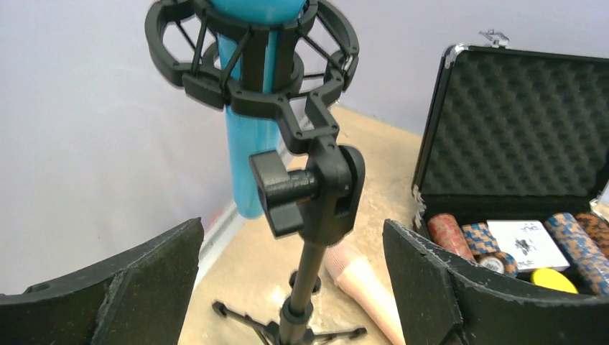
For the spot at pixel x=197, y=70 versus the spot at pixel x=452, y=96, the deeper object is the spot at pixel x=452, y=96.
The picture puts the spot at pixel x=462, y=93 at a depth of three hundred seventy-nine millimetres.
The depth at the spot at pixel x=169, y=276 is one hundred ten millimetres.
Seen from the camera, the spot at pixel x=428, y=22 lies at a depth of five hundred thirteen millimetres.
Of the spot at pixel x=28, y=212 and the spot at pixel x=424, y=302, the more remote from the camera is the spot at pixel x=28, y=212.
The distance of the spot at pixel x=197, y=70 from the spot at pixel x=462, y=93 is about three hundred fifty-three millimetres.
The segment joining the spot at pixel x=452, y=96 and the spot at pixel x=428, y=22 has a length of two hundred nine millimetres.
